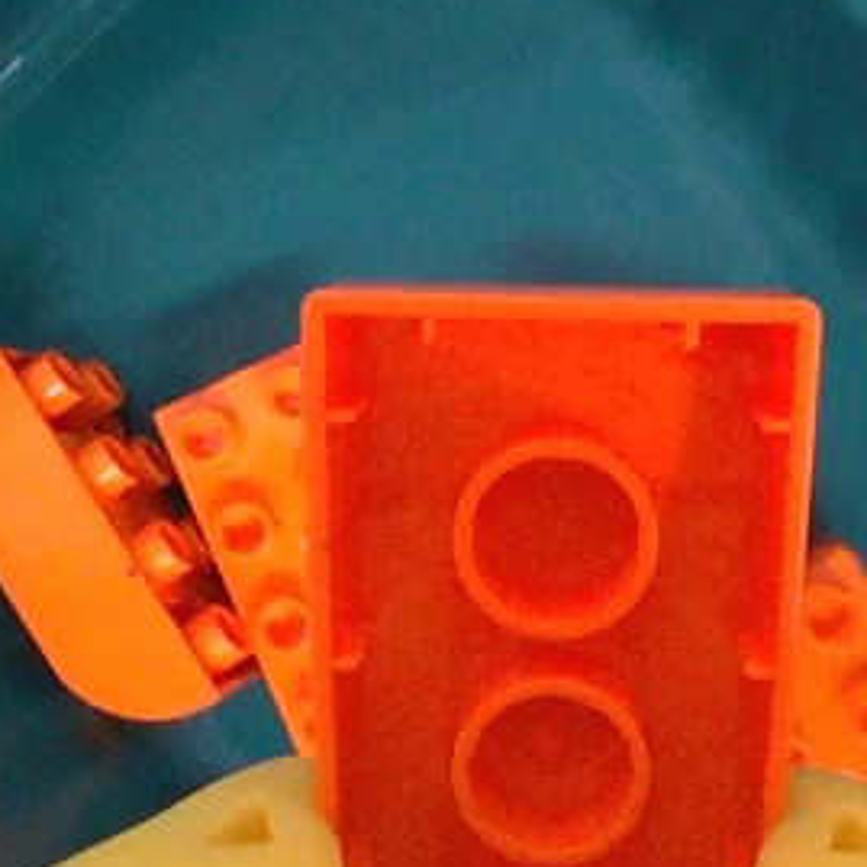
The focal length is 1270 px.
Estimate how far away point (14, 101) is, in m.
0.22
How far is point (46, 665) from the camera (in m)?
0.20
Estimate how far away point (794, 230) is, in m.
0.21
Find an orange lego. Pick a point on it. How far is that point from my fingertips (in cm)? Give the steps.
Where the fingertips would meet: at (547, 844), depth ~ 9.4 cm
Orange lego: at (552, 475), depth ~ 8.0 cm
Forward = object depth - fingertip depth = 8.0 - 9.4 = -1.4 cm
Right of the fingertips ~ 0.0 cm
Down from the fingertips ~ -2.8 cm
Total distance = sqrt(forward**2 + right**2 + down**2) = sqrt((-1.4)**2 + 0.0**2 + (-2.8)**2) = 3.1 cm
